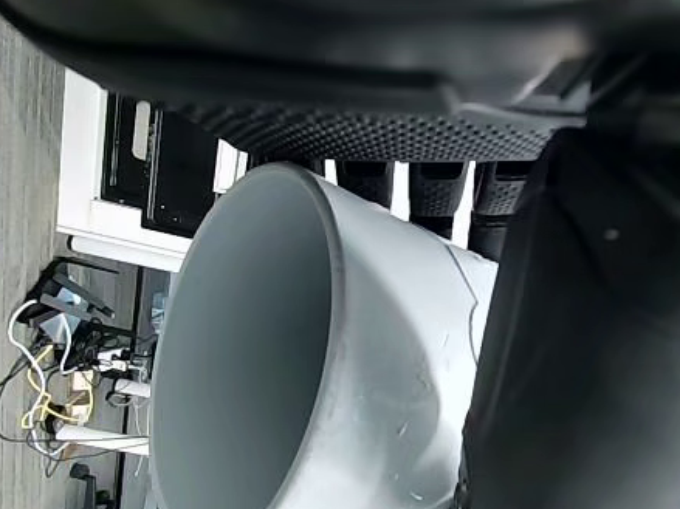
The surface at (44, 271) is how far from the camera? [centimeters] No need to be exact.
145 cm.
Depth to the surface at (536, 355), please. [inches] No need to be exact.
2 in.
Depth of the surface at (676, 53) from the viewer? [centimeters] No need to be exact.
4 cm.
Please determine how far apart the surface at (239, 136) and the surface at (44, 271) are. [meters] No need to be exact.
1.59 m.
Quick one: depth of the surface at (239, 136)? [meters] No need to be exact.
0.09 m.
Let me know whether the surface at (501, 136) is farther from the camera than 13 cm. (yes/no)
No.
